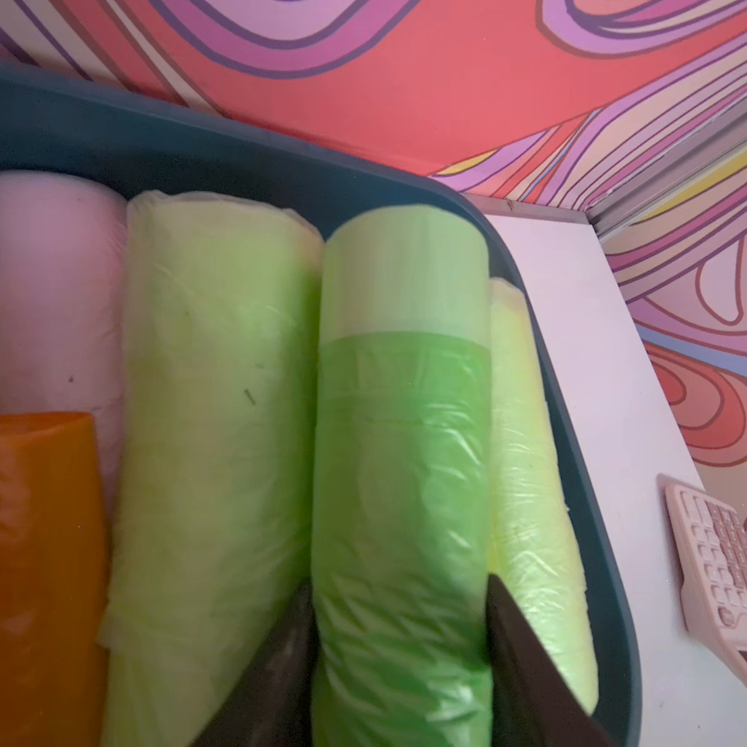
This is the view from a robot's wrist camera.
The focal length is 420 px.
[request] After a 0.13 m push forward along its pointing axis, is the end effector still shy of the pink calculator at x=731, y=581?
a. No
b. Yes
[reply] b.
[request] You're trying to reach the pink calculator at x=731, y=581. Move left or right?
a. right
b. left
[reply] a.
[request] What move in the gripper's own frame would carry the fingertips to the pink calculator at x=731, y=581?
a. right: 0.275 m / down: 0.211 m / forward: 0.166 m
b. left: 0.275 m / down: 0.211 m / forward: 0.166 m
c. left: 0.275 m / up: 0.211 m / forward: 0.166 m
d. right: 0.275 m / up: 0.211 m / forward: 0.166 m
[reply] a.
